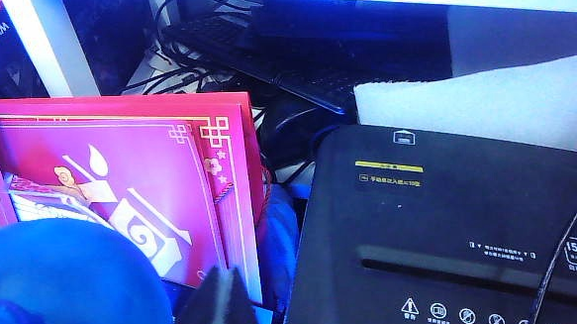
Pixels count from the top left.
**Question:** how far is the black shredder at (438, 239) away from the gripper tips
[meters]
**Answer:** 0.372

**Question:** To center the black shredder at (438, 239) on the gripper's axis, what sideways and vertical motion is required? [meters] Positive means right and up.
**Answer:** [0.163, -0.245]

